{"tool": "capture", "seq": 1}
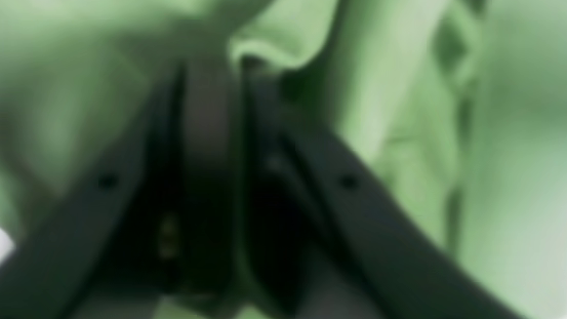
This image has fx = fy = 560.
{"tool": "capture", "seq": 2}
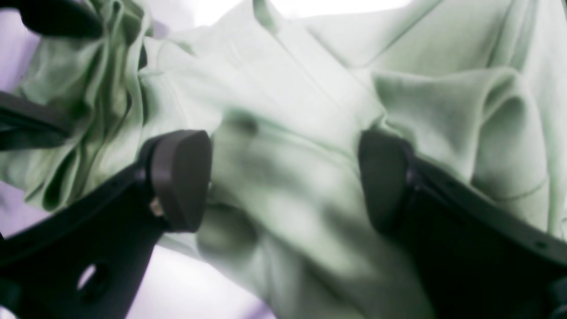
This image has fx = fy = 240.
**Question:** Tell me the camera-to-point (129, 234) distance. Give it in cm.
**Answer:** about 6.7 cm

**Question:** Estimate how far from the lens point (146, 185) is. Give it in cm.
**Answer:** about 7.0 cm

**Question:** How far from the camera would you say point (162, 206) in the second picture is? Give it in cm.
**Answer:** about 7.4 cm

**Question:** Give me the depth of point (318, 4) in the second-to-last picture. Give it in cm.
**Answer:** about 12.6 cm

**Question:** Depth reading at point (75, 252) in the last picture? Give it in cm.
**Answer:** about 5.3 cm

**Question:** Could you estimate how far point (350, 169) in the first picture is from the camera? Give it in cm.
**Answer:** about 8.8 cm

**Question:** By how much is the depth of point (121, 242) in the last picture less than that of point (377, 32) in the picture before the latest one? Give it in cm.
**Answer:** 6.3 cm

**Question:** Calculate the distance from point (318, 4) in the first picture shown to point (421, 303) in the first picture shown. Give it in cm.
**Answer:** about 8.1 cm

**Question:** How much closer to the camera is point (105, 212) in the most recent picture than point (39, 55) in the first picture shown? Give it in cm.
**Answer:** 7.1 cm

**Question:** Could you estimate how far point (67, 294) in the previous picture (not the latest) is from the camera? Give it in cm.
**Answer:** about 6.2 cm

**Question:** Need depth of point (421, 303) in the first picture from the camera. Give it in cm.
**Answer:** about 6.3 cm

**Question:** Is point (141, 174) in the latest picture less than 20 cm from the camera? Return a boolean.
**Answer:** true

